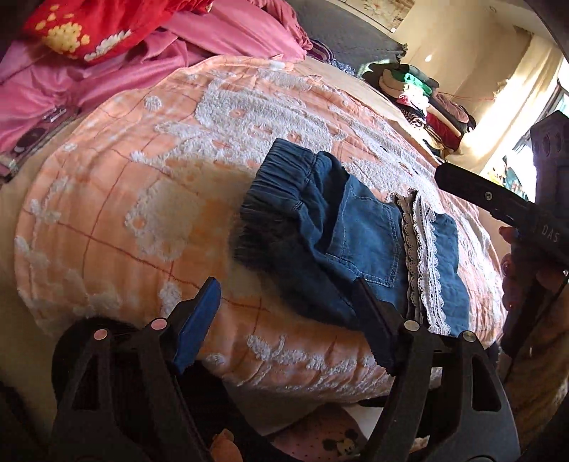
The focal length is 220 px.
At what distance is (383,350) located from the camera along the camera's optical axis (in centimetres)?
6.7

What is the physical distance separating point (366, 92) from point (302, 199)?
1332 millimetres

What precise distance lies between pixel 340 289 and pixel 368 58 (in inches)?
89.38

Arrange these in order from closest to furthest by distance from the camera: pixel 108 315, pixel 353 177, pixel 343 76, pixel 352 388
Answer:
pixel 108 315 < pixel 352 388 < pixel 353 177 < pixel 343 76

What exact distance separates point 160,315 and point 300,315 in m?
0.107

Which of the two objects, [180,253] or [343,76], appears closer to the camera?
[180,253]

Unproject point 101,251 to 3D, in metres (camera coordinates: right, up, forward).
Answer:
(-0.133, -0.017, 0.119)

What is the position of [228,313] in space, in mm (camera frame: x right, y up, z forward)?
(-40, -61, 145)

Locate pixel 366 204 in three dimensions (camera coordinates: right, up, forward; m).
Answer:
(0.089, 0.024, 0.225)

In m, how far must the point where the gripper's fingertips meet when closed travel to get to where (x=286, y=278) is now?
0.018

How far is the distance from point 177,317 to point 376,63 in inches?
93.35

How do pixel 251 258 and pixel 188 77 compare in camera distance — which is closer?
pixel 251 258

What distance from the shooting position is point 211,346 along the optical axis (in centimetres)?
13.4

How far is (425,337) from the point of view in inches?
2.39

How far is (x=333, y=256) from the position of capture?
0.524ft

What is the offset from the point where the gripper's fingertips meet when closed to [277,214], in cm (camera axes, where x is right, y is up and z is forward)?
(-0.4, 4.3, 1.2)

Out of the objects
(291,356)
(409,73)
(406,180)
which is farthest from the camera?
(409,73)

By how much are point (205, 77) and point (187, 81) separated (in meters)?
0.033

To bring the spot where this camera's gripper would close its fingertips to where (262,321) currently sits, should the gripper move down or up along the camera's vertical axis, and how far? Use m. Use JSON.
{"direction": "down", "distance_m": 0.036}

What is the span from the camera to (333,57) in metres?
1.489

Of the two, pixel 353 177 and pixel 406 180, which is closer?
pixel 353 177

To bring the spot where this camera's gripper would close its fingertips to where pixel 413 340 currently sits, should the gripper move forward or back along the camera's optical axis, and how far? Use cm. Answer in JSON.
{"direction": "back", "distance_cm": 7.1}

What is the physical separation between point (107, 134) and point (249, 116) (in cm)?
20.0

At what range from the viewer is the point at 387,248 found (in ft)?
0.732

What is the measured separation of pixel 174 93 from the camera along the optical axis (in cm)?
24.5

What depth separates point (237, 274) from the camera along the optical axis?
6.27 inches

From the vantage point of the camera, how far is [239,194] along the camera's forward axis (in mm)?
195
